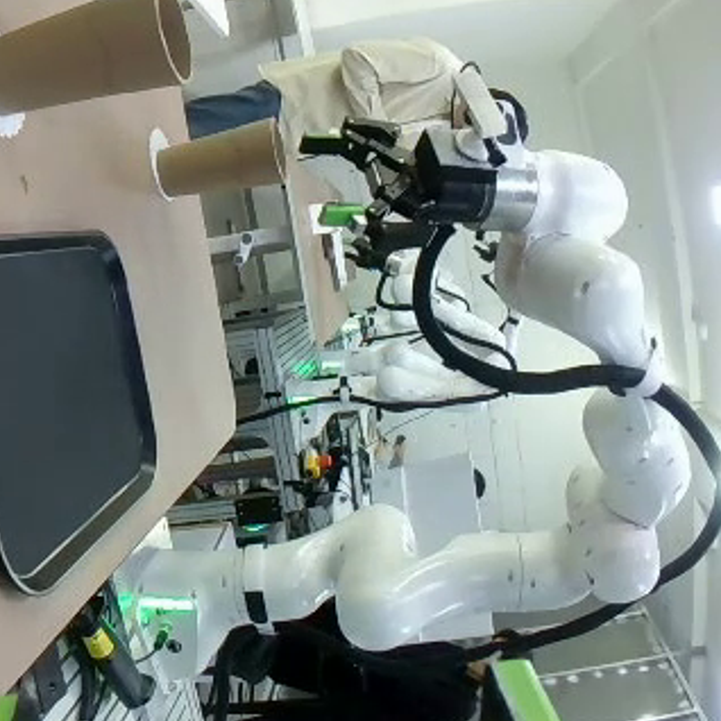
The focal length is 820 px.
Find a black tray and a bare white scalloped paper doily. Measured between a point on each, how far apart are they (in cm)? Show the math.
Black tray: at (41, 352), depth ≈ 65.0 cm
Bare white scalloped paper doily: at (7, 125), depth ≈ 63.1 cm
Gap in the image plane ≈ 19.0 cm
Depth gap = 65.0 − 63.1 = 1.9 cm
Distance = √(gap in the image plane² + depth gap²) = √(19.0² + 1.9²) = 19.1 cm
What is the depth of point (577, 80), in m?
4.91
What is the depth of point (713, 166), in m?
3.35
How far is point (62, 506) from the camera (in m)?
0.65
